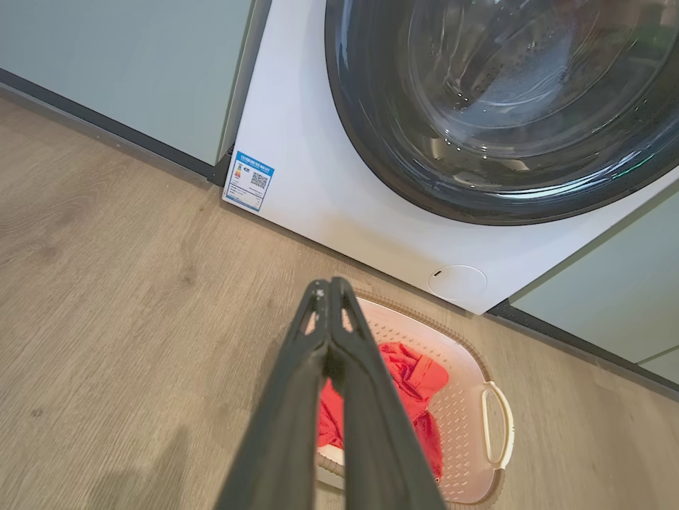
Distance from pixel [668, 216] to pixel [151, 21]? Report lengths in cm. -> 83.3 centimeters.
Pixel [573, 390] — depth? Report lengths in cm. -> 81.7 centimeters.
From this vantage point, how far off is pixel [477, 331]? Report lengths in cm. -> 79.2 centimeters.
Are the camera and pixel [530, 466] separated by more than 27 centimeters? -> Yes.
